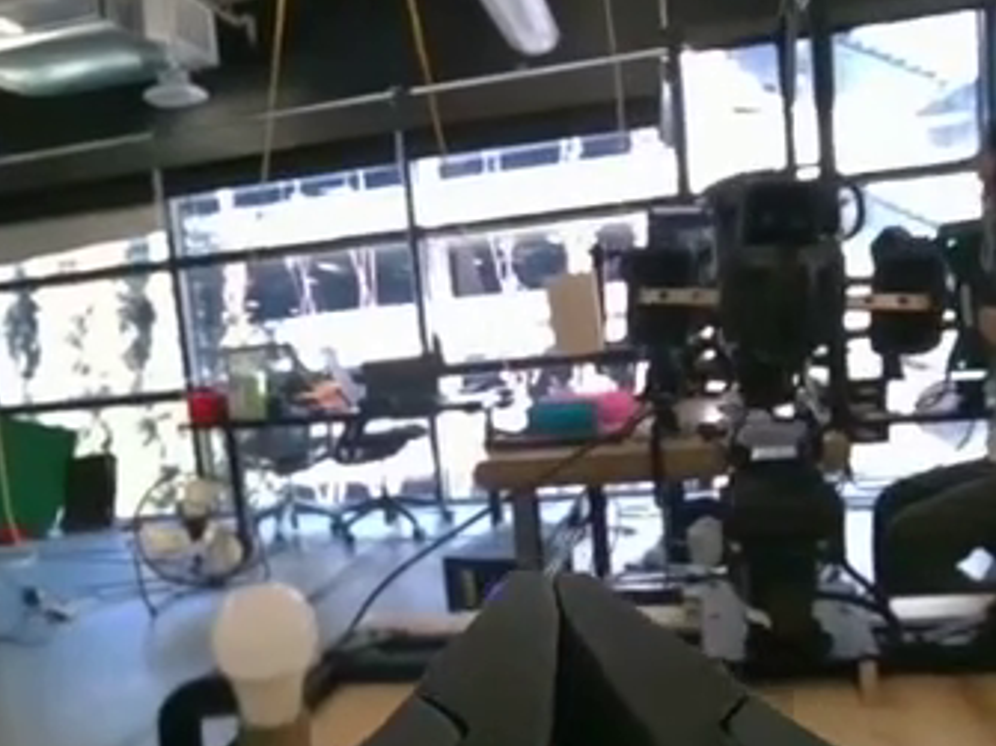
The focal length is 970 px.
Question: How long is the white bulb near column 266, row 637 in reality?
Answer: 77 mm

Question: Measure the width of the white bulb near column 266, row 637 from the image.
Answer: 54 mm

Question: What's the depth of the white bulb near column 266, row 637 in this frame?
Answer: 515 mm

